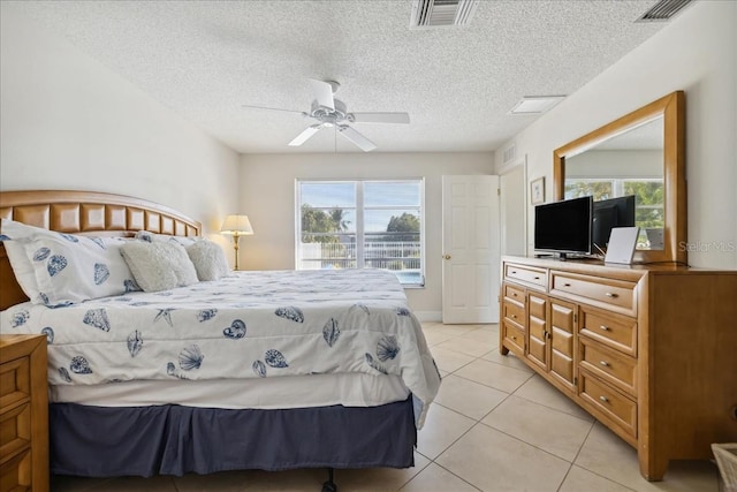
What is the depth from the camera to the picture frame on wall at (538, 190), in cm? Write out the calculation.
Opposite edges: (537, 177), (538, 204)
Real span across the view: about 28.8 cm
Apparent span = sqrt((538 - 537)^2 + (204 - 177)^2) = 27 px
Focal length: about 300 px
Depth = focal length * real span / apparent span = 300 * 28.8 / 27 = 320.0 cm
